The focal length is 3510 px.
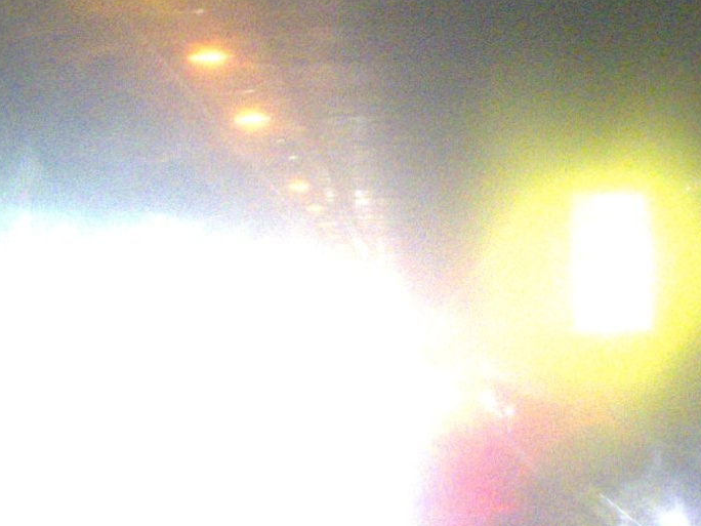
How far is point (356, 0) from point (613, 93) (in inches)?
228

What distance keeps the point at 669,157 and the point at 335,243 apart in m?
7.28

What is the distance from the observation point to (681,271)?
2915 inches

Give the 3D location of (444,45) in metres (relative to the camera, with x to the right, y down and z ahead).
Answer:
(1.99, -4.55, 74.30)

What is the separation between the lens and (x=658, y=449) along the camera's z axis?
74.0 metres

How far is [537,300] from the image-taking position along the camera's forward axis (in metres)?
74.2

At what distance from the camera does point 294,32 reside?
2923 inches

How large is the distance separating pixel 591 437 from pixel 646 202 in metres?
5.08

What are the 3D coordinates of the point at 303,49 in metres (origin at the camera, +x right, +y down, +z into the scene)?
(-0.98, -4.46, 74.12)

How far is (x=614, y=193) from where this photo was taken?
2919 inches

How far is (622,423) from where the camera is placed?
74.0 metres

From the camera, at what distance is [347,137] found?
74213 mm

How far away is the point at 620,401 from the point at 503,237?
4223 mm

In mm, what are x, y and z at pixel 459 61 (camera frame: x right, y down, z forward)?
(2299, -4221, 74166)

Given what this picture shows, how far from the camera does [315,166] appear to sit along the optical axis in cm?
7456

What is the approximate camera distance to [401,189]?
244ft

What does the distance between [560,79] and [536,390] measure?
21.4ft

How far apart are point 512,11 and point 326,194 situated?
17.9ft
